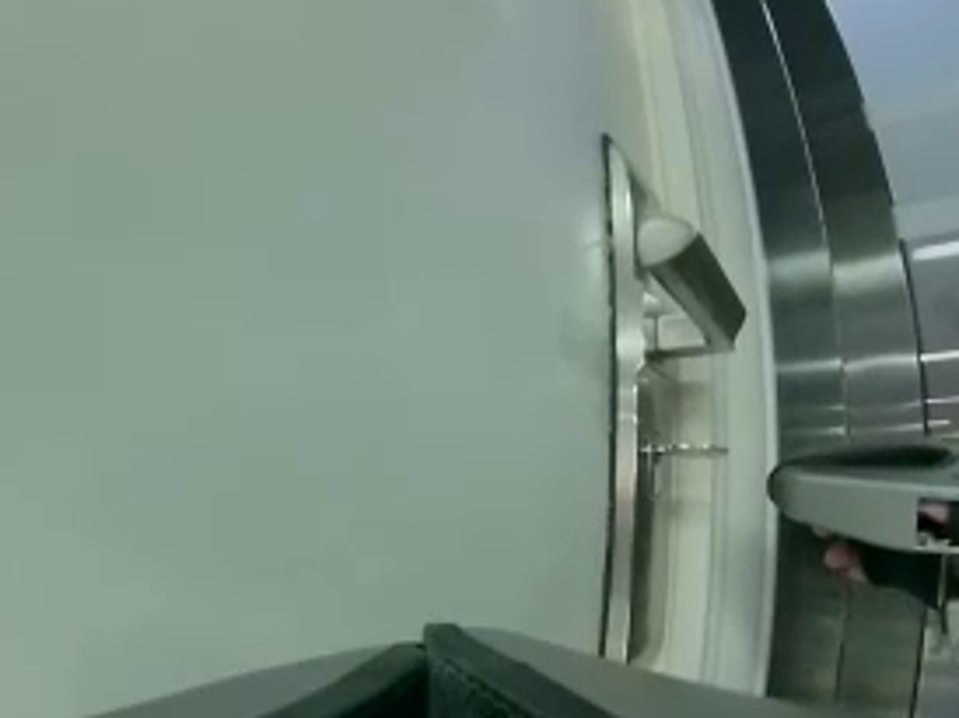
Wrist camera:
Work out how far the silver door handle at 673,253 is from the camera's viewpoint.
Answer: approx. 18.6 cm
